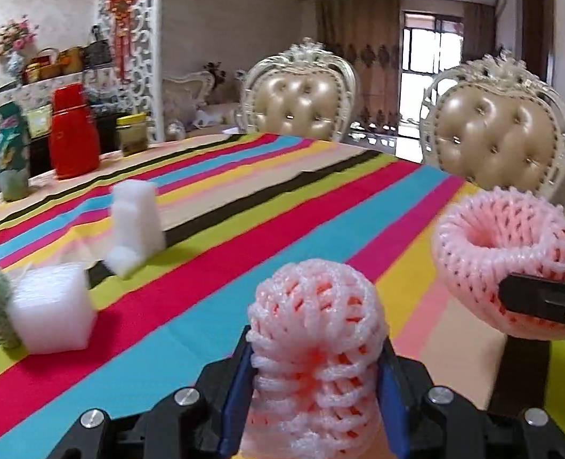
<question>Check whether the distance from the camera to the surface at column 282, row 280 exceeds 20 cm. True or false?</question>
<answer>false</answer>
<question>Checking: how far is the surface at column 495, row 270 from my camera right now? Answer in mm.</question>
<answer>about 129 mm</answer>
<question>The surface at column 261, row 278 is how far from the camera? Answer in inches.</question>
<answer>about 12.0 in</answer>
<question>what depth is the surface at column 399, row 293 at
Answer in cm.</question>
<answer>about 27.4 cm</answer>
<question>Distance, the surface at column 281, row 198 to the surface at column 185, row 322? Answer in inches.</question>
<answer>about 11.1 in</answer>
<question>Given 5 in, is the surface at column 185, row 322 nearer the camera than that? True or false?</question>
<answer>false</answer>
